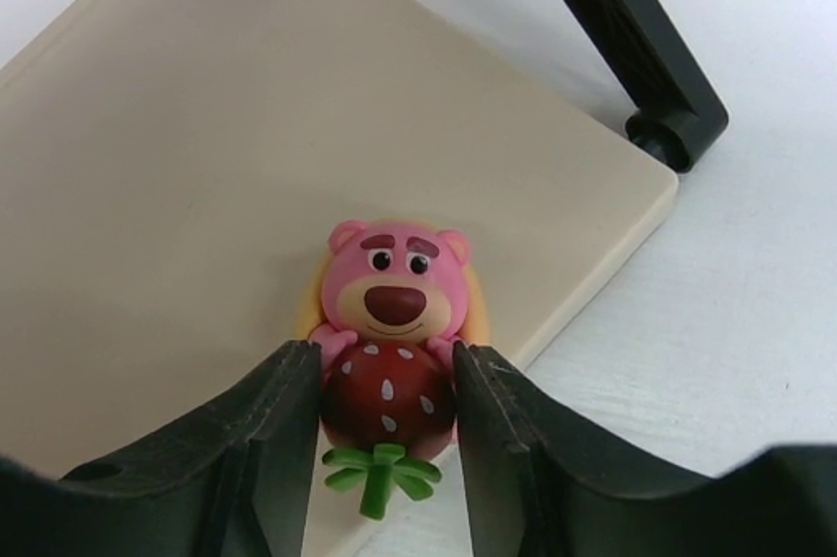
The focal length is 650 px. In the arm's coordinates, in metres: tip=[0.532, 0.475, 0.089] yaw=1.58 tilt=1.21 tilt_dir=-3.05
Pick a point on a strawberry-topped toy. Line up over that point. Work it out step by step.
Strawberry-topped toy: pixel (395, 296)
Where the gripper would land: (376, 327)
Gap right in the picture ≈ 0.006 m
Gap up in the picture ≈ 0.005 m
Picture right, in the arm's axes = (cos(yaw), sin(yaw)) = (cos(1.58), sin(1.58)) = (-0.009, 1.000)
Picture up, in the arm's axes = (-sin(yaw), cos(yaw)) = (-1.000, -0.009)
Move = gap right × picture right + gap up × picture up = 0.006 × (-0.009, 1.000) + 0.005 × (-1.000, -0.009) = (-0.005, 0.006) m
New position = tip + move = (0.532, 0.475) + (-0.005, 0.006) = (0.527, 0.481) m
Distance to move = √((-0.005)² + 0.006²) = 0.008 m
Lined up to begin with (within 0.02 m)? 0.008 < 0.02, so yes
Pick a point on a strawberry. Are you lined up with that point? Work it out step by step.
Strawberry: pixel (387, 400)
Where the gripper would land: (376, 327)
Gap right in the picture ≈ 0.005 m
Gap up in the picture ≈ -0.018 m
Picture right, in the arm's axes = (cos(yaw), sin(yaw)) = (cos(1.58), sin(1.58)) = (-0.009, 1.000)
Picture up, in the arm's axes = (-sin(yaw), cos(yaw)) = (-1.000, -0.009)
Move = gap right × picture right + gap up × picture up = 0.005 × (-0.009, 1.000) + (-0.018) × (-1.000, -0.009) = (0.018, 0.005) m
New position = tip + move = (0.532, 0.475) + (0.018, 0.005) = (0.550, 0.480) m
Distance to move = √(0.018² + 0.005²) = 0.019 m
Lined up (within 0.02 m)? 0.019 < 0.02, so yes
